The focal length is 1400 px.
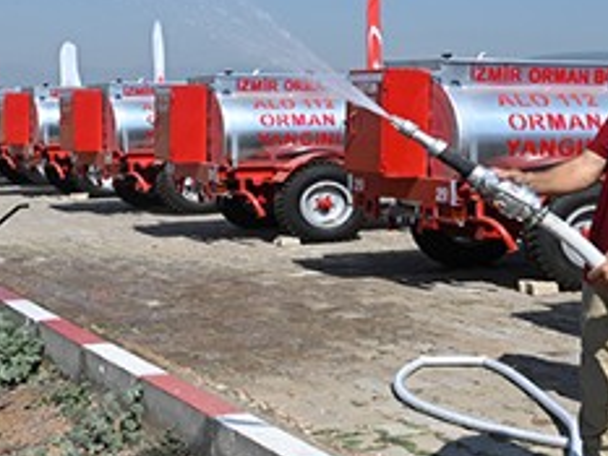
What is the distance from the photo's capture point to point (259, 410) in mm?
6914

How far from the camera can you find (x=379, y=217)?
498 inches

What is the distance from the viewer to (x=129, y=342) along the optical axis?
8.99 metres

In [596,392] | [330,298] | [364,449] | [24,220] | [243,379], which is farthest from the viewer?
[24,220]

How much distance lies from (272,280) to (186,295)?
120 cm

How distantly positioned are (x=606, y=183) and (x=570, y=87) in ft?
28.2

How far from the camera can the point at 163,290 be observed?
11.8 metres

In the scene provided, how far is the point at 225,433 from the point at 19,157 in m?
22.1

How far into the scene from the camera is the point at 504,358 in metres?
8.31

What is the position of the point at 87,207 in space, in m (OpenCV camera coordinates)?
(-3.39, -0.34, 22.17)

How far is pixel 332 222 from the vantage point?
15.8 meters

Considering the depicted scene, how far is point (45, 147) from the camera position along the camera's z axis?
25.8 meters

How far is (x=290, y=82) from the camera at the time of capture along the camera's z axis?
17.2 meters

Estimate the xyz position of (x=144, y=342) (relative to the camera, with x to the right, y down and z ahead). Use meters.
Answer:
(-1.01, 0.73, 9.04)

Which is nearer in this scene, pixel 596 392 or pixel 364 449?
pixel 596 392

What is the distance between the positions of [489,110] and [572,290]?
6.19 feet

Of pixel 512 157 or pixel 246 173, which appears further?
pixel 246 173

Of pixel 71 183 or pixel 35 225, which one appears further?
pixel 71 183

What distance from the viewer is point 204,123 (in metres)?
17.0

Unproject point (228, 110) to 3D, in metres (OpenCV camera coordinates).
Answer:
(-0.90, -1.39, 16.60)

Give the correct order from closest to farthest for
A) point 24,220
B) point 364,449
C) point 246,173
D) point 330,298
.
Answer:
point 364,449
point 330,298
point 246,173
point 24,220

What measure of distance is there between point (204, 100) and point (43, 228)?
3014mm

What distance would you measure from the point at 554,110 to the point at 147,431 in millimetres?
6773
